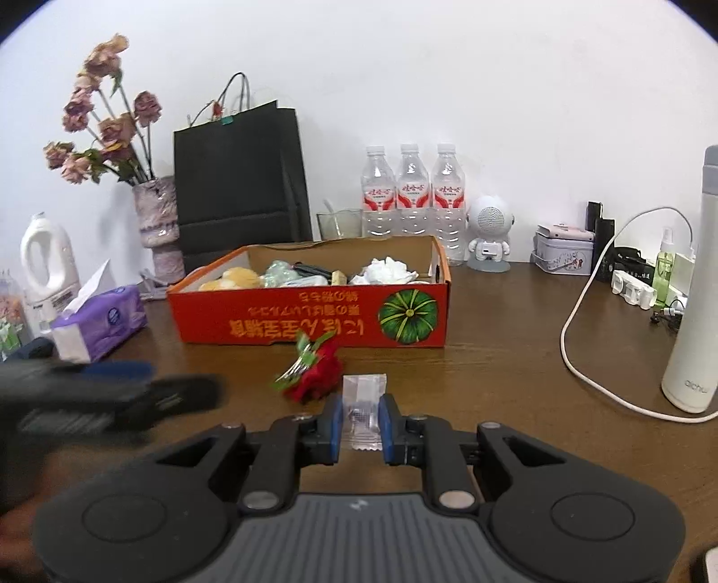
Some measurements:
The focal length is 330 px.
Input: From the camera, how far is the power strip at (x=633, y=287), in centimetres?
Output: 38.0
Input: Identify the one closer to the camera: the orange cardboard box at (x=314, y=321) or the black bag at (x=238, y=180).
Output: orange cardboard box
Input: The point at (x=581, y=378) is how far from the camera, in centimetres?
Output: 25.9
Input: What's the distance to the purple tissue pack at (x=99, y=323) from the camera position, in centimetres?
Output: 35.2
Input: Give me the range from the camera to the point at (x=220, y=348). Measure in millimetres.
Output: 368
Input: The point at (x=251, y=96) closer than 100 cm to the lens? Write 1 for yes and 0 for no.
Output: 1
